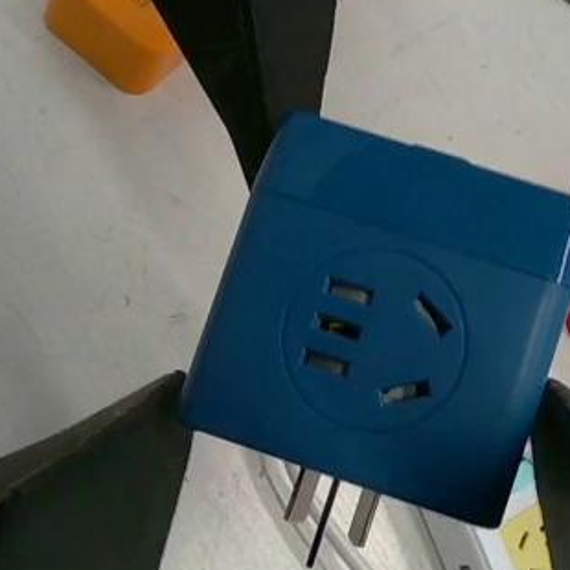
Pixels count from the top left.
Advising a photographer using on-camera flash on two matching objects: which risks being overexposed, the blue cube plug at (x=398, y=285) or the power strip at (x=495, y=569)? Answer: the blue cube plug
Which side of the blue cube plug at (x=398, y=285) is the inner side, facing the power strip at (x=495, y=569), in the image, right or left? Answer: right
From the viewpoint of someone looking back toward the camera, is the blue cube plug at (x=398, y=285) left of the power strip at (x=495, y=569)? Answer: no
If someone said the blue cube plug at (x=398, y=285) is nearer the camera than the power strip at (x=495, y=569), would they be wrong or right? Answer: right
